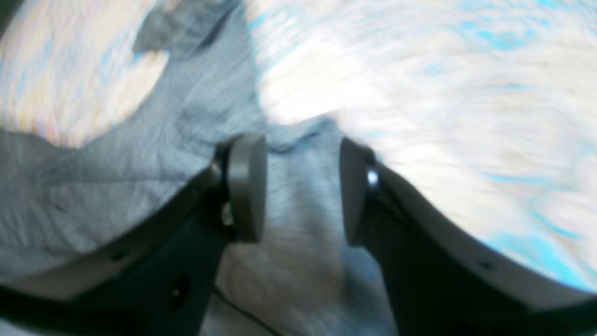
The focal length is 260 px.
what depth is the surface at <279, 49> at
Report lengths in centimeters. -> Maybe 31.2 cm.
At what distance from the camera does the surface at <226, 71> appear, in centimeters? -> It's roughly 32.4 cm from the lens.
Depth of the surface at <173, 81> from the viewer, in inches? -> I'd estimate 13.6 in.
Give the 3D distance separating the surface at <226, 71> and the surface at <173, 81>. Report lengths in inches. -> Best guess: 3.2 in.
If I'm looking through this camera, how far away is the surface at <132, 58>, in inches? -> Roughly 15.3 in from the viewpoint.
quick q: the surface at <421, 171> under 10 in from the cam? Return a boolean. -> True
